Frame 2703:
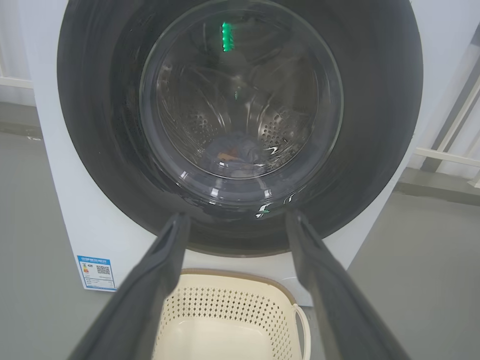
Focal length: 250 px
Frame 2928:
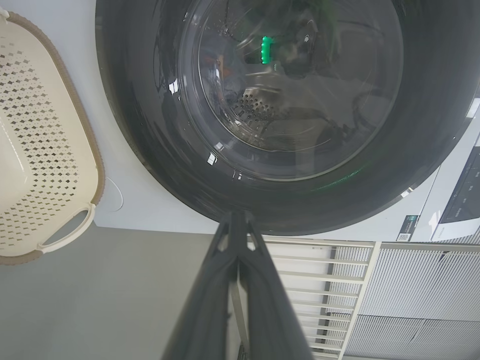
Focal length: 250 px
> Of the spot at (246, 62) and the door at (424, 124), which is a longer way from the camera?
The spot at (246, 62)
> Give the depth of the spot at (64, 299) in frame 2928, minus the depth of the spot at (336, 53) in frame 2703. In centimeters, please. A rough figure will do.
21 centimetres
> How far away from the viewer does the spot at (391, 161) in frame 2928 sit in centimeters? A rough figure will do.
32 centimetres
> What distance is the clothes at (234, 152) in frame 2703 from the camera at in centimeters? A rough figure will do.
40 centimetres
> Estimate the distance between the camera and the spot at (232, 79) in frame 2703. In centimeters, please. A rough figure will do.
34 centimetres
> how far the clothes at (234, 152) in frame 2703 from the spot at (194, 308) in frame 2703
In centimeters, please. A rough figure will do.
35 centimetres
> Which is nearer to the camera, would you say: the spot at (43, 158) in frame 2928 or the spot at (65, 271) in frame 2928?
The spot at (43, 158) in frame 2928
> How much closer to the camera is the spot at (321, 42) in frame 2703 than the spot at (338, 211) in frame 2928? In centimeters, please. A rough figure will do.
8 centimetres
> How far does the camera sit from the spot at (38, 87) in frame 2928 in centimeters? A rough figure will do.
36 centimetres
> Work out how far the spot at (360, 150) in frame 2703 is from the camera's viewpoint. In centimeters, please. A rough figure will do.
34 centimetres
